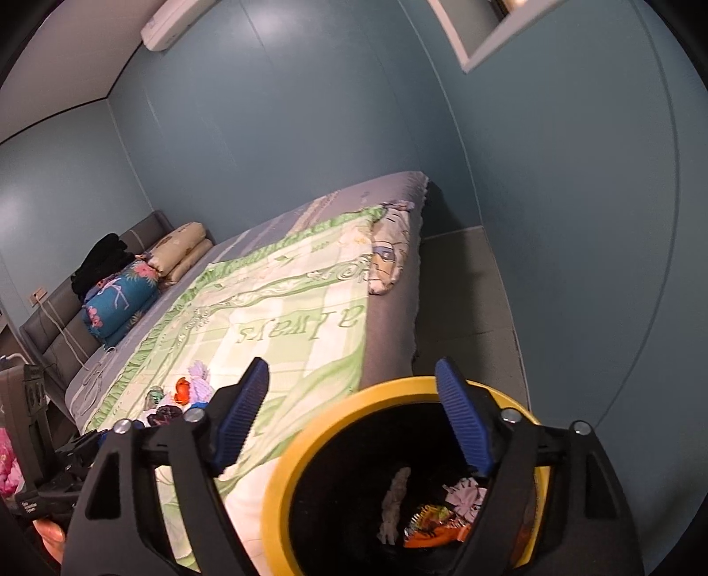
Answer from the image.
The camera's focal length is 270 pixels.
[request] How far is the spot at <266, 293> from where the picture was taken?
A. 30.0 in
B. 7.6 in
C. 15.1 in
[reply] A
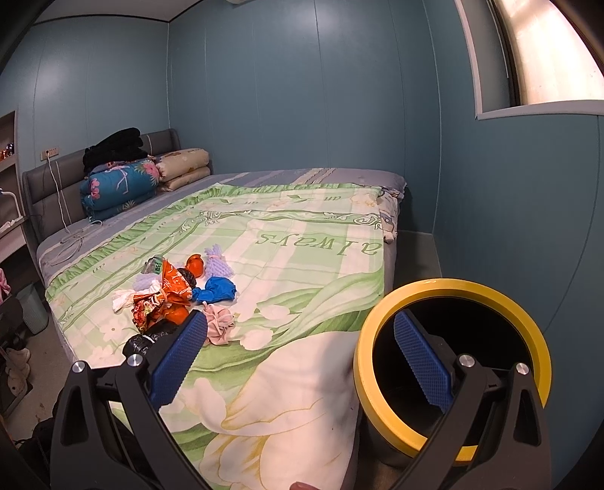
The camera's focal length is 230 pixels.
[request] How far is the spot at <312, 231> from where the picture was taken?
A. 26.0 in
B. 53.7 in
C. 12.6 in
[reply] A
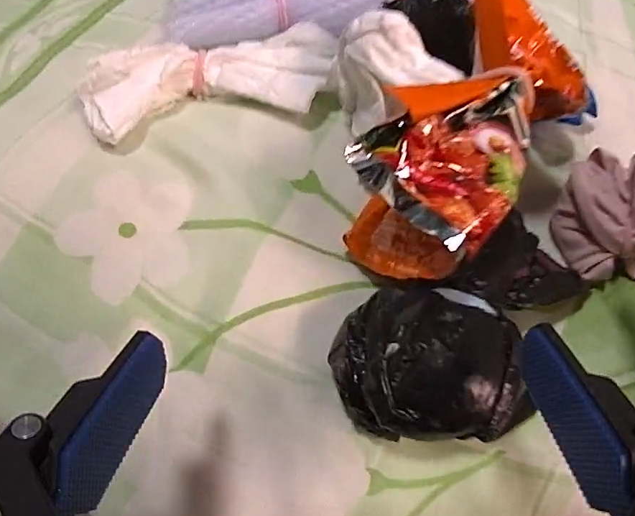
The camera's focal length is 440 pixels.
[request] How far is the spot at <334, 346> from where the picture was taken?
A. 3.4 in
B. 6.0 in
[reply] B
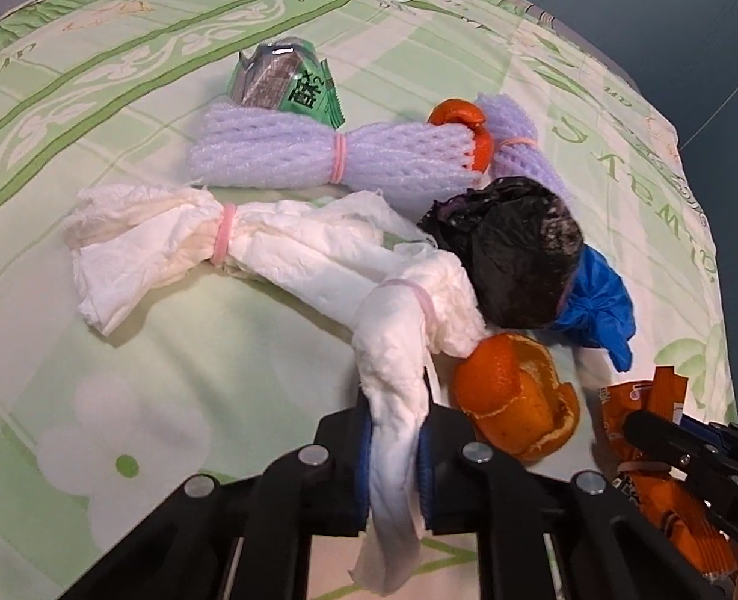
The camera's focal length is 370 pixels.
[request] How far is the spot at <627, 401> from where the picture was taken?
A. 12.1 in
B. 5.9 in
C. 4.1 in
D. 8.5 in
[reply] B
